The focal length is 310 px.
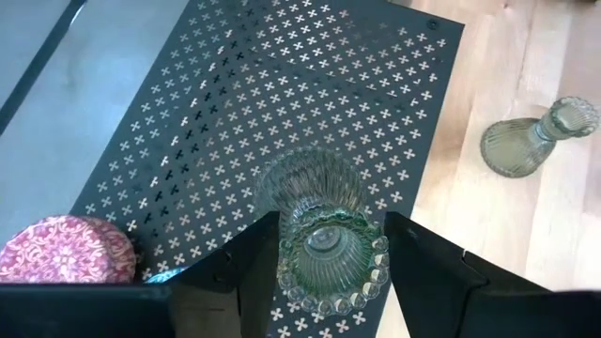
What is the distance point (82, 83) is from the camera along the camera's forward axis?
1.328 metres

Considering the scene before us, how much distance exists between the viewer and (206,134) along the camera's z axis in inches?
8.74

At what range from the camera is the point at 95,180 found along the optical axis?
211 mm

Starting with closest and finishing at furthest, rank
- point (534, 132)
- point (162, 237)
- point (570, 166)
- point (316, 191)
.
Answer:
1. point (316, 191)
2. point (162, 237)
3. point (534, 132)
4. point (570, 166)

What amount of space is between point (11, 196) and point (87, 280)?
148.8cm

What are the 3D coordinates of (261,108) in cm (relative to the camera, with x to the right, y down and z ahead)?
(-3.1, -4.7, 22.7)

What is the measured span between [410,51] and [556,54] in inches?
11.61

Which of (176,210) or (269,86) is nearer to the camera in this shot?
(176,210)

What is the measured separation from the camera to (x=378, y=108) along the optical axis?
225mm

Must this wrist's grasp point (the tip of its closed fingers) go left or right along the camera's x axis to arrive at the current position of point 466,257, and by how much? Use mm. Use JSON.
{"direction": "right", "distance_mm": 28}

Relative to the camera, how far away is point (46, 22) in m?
1.408

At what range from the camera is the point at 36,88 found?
4.345 feet

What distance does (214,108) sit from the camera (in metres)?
0.228

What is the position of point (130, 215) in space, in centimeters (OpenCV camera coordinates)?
(-11.8, 3.0, 20.6)

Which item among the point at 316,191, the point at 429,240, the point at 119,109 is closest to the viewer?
the point at 429,240

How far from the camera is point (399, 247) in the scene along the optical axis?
91mm

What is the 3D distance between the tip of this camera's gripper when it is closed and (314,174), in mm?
22

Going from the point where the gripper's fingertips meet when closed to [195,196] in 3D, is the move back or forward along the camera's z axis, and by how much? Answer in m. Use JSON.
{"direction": "forward", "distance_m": 0.101}

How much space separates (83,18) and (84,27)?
0.177 feet

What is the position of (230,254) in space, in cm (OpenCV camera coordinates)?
(-1.7, 1.9, 7.1)

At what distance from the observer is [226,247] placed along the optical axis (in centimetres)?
7.5

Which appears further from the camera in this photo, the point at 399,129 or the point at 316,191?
the point at 399,129

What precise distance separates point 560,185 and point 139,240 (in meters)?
0.430

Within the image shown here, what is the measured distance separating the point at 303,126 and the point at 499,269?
171 mm

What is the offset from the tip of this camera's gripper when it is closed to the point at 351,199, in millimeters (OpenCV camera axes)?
(9, -8, 10)

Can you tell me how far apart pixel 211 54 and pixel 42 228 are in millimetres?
160

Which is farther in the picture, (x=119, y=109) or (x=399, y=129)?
(x=119, y=109)
